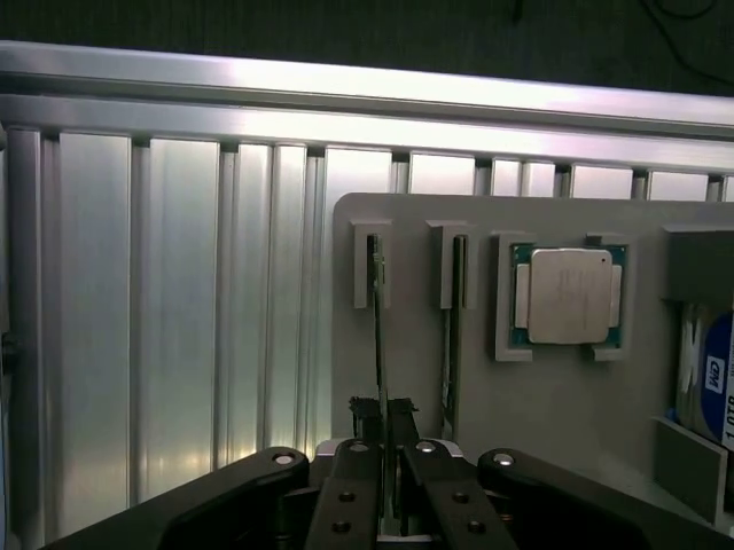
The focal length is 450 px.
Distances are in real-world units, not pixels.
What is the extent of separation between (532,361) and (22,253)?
9.56 inches

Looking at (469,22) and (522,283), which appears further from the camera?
(469,22)

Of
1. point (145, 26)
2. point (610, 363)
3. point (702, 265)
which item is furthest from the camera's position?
point (145, 26)

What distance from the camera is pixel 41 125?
19.9cm

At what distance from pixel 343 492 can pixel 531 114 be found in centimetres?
19.5

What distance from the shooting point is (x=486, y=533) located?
7.3 centimetres

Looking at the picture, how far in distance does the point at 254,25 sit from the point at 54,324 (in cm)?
99.8

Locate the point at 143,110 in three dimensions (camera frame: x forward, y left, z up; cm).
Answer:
(20.3, 10.1, 7.7)

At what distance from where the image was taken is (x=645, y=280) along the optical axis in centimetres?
21.7

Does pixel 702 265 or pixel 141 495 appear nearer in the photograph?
pixel 702 265

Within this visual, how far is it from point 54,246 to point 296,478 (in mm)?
176

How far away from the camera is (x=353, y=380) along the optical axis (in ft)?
0.693

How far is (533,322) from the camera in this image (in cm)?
20.1

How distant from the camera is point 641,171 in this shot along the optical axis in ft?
0.729

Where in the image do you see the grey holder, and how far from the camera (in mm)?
(505, 415), 216 mm

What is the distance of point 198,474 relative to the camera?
0.219 m

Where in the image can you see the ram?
(377, 327)

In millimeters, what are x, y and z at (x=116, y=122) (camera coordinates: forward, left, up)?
(202, 113, 72)

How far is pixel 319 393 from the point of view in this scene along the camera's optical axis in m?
0.219

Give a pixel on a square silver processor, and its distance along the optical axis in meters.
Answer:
[568,296], 0.200 meters
